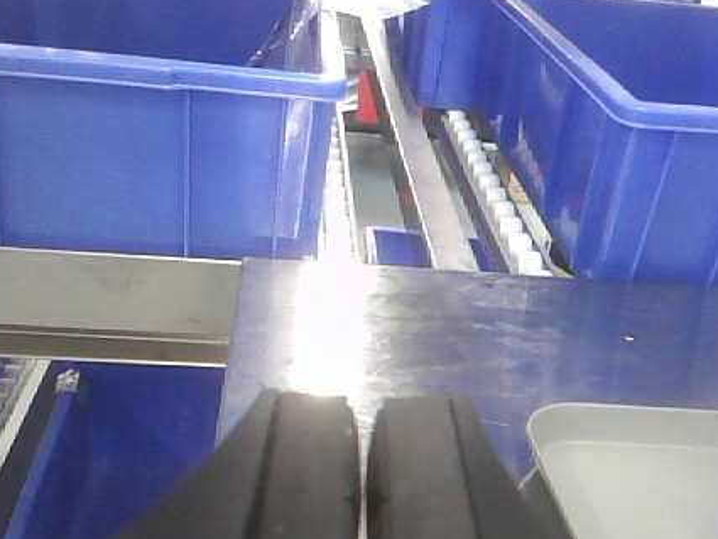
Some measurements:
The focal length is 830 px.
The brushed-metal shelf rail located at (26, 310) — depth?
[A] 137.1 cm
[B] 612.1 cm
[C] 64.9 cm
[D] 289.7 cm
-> C
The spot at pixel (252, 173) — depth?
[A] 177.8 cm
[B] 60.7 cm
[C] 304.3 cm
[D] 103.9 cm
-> B
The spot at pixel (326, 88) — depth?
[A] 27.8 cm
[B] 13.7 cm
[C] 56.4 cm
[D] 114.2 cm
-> C
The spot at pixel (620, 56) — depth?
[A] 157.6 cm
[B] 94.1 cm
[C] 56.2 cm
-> B
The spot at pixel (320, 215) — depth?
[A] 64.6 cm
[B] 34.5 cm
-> A
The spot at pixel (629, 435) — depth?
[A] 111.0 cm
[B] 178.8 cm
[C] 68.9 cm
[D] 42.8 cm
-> D
